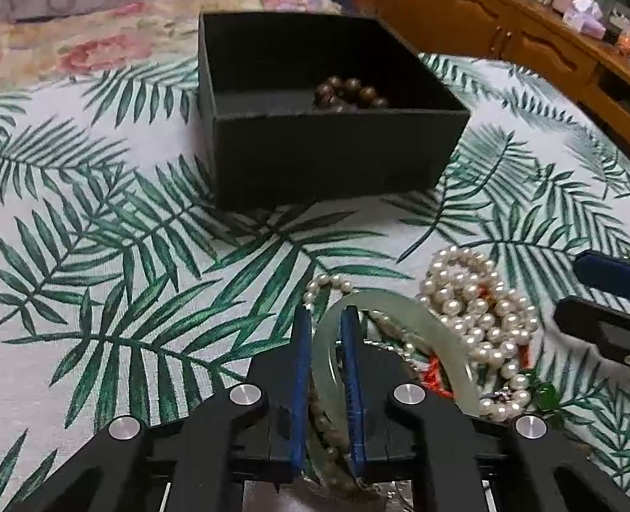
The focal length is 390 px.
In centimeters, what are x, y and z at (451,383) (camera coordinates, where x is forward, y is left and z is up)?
(14.3, -5.3, -5.1)

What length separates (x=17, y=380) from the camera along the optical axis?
120mm

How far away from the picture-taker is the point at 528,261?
203 mm

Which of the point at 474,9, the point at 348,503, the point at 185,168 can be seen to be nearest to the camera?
the point at 348,503

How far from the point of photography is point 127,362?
13.8 centimetres

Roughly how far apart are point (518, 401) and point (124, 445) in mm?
146

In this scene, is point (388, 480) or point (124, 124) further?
point (124, 124)

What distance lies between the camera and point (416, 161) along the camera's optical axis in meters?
0.198

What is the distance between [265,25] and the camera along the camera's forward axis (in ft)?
0.740

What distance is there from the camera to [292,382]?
0.294ft

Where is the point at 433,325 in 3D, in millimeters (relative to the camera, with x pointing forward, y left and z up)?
(157, -49, -29)

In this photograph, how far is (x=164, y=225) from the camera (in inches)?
7.08

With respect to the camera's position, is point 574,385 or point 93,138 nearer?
point 574,385

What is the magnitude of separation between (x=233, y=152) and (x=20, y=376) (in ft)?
0.436

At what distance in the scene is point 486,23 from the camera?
120.7cm

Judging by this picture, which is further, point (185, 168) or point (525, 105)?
point (525, 105)

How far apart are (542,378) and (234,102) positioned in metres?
0.244

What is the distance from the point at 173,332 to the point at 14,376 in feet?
0.246

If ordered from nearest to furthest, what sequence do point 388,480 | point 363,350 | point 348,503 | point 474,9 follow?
point 388,480
point 363,350
point 348,503
point 474,9

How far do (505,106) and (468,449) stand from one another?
339mm

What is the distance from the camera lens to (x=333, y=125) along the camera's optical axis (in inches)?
6.32

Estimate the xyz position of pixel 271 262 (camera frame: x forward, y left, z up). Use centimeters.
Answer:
(17.8, 1.9, -0.3)

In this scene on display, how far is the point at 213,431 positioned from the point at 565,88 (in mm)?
1388
